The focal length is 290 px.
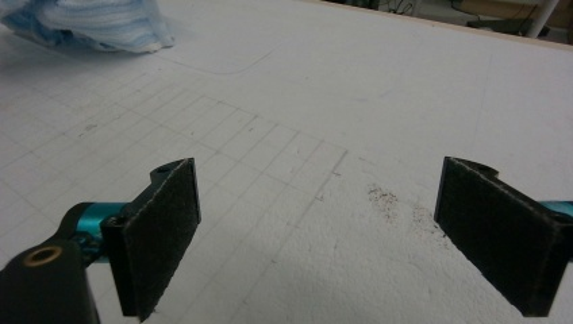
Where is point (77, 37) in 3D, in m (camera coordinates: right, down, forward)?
(-0.240, -0.144, 0.336)

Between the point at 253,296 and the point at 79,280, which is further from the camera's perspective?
the point at 253,296

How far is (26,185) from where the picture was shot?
0.619ft

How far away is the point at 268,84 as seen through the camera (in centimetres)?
27.0

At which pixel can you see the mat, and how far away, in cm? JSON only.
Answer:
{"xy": [325, 87], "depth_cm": 26.4}

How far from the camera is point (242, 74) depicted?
283 millimetres

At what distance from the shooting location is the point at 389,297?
0.136 metres

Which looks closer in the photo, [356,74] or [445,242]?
[445,242]

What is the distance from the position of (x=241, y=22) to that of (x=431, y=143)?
0.288 m

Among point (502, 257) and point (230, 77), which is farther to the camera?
point (230, 77)

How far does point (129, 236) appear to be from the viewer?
0.209 feet

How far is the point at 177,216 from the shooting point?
0.282ft

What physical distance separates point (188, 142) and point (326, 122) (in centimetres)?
10.5

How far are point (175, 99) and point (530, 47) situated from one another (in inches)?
14.39

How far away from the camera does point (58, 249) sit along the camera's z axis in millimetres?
60

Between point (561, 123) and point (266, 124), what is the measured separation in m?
0.224

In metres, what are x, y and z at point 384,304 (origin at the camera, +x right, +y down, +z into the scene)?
(0.045, 0.065, 0.134)

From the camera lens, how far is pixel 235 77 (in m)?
0.279
